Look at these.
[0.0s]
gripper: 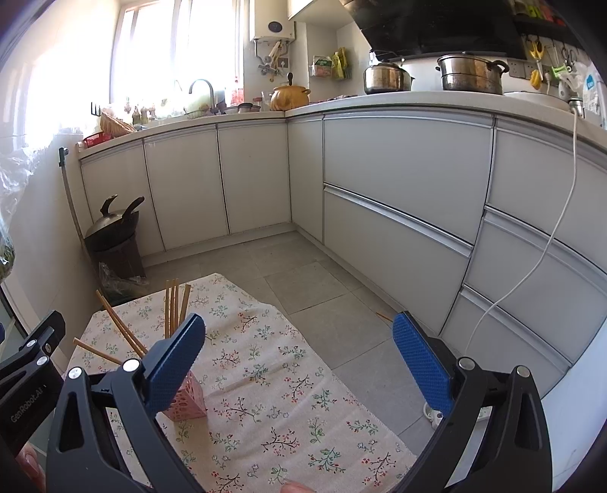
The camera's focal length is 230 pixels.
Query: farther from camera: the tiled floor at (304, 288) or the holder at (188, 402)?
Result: My answer is the tiled floor.
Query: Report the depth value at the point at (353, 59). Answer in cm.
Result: I'd say 119.0 cm.
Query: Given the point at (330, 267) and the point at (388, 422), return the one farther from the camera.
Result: The point at (330, 267) is farther.
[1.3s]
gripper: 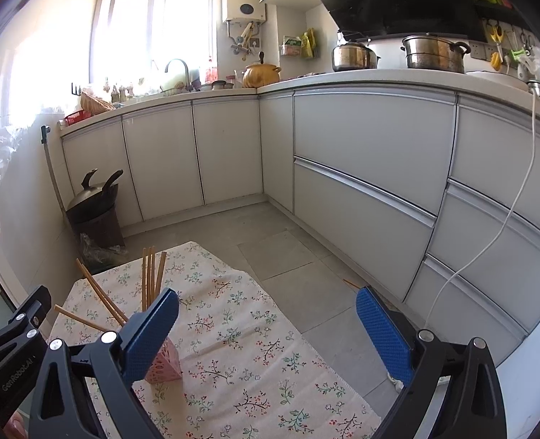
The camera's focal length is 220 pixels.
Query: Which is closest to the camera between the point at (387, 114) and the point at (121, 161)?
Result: It's the point at (387, 114).
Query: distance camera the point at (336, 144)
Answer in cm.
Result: I'd say 74.7 cm.
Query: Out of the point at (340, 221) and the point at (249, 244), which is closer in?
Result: Pretty sure it's the point at (340, 221).
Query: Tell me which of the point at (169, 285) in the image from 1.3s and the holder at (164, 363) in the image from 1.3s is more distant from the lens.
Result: The point at (169, 285) in the image from 1.3s is more distant.
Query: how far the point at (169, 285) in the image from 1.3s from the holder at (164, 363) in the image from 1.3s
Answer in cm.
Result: Roughly 25.1 cm in a straight line.
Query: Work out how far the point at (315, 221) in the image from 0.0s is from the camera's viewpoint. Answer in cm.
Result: Its depth is about 120.0 cm.
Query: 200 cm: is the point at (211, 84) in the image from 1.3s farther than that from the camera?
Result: no
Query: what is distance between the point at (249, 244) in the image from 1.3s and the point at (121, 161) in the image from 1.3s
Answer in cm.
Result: roughly 85.3 cm
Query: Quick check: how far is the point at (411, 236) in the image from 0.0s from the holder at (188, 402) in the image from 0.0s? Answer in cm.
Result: It comes to 69.3 cm.
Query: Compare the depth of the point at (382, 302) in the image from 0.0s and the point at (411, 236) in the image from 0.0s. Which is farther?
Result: The point at (382, 302) in the image from 0.0s is further.
